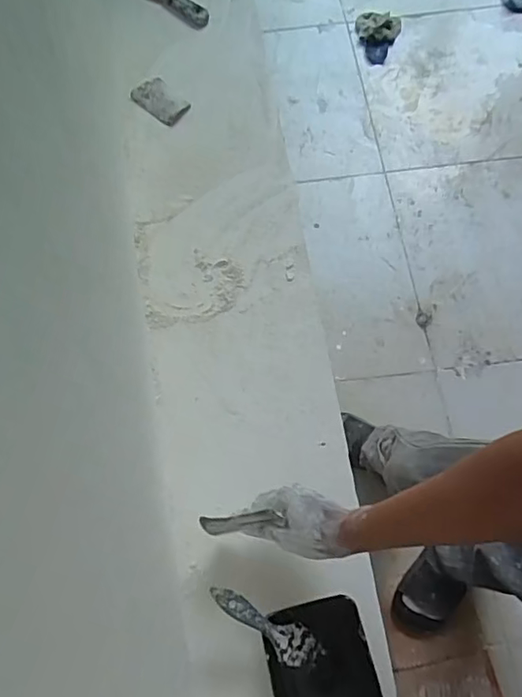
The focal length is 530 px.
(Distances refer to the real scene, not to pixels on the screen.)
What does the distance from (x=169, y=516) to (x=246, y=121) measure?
0.659 metres

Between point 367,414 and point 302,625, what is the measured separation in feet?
2.562

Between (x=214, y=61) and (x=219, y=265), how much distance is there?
0.413 meters

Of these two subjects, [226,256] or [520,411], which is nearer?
[226,256]

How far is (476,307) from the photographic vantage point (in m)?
1.461

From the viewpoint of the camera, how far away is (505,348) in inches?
55.92

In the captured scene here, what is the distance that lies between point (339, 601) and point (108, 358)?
44.6cm

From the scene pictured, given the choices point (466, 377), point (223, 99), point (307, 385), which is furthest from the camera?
point (466, 377)

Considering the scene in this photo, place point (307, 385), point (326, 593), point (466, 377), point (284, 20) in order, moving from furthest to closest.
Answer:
point (284, 20)
point (466, 377)
point (307, 385)
point (326, 593)

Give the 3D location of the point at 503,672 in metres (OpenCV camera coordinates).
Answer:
(0.516, 0.690, 1.198)

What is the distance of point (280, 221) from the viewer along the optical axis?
84.3 cm

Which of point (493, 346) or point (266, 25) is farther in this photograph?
point (266, 25)

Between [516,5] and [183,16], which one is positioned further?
[516,5]

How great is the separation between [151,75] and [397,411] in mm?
971

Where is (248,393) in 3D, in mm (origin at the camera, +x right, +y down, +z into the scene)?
(-18, 65, 772)

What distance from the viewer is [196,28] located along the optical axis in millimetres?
975

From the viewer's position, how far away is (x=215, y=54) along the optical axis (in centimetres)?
94.7

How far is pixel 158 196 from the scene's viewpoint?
2.857ft

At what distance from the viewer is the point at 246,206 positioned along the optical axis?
855 mm

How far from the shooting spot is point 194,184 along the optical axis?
875 mm

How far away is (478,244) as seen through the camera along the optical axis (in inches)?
59.66

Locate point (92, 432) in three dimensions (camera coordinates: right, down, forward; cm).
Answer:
(-23.7, 11.7, 74.1)

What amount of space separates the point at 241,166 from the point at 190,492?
540mm
